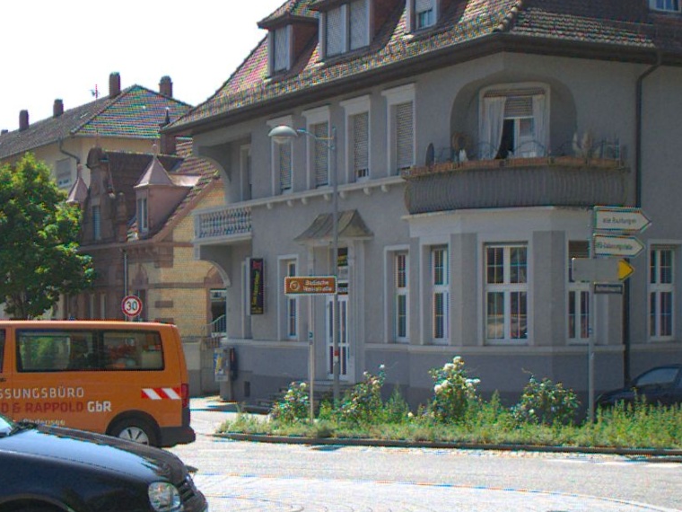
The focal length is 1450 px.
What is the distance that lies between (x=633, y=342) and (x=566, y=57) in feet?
21.3

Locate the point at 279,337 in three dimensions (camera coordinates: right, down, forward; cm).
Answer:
(-176, 223, 4177)

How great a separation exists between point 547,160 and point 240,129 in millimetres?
13540

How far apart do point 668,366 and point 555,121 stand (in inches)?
259

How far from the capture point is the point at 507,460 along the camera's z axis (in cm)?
2248

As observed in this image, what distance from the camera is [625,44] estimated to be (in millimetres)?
34034

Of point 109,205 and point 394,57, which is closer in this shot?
point 394,57

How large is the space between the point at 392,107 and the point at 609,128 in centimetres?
551

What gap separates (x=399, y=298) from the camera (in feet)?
122

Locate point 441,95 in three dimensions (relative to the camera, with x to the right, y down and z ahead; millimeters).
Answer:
(2356, -3597, 35072)

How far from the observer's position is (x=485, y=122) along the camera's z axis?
115ft

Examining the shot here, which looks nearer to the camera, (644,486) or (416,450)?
(644,486)

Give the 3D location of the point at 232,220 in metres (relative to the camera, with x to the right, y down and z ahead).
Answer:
(-3.33, -1.04, 44.46)

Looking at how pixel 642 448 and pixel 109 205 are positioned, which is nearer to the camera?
pixel 642 448

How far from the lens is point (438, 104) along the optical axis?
3513 cm

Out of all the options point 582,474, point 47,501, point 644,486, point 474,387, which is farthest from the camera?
point 474,387

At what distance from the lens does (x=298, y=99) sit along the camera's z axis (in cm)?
3963

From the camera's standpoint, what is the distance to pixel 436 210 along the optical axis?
3390 cm

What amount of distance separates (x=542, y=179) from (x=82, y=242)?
30.0 m

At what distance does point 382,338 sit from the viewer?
122 ft

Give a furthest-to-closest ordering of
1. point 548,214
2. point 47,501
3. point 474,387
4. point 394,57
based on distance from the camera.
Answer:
point 394,57, point 548,214, point 474,387, point 47,501

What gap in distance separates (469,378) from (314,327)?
1324cm

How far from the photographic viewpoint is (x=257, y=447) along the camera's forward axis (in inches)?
981
